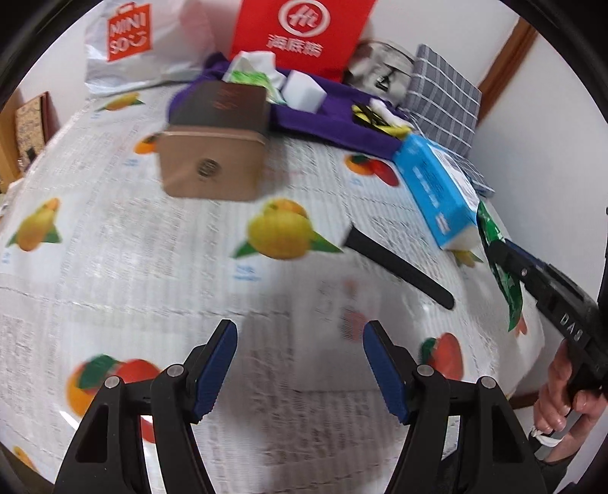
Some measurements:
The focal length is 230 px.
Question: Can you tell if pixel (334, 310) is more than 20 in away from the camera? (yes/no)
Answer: no

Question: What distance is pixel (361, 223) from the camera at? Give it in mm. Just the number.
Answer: 215

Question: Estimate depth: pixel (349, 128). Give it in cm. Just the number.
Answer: 24.9

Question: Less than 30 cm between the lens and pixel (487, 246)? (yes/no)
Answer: yes

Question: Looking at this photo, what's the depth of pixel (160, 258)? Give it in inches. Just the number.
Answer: 5.5

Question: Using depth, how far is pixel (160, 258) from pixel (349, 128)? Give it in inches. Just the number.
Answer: 9.9

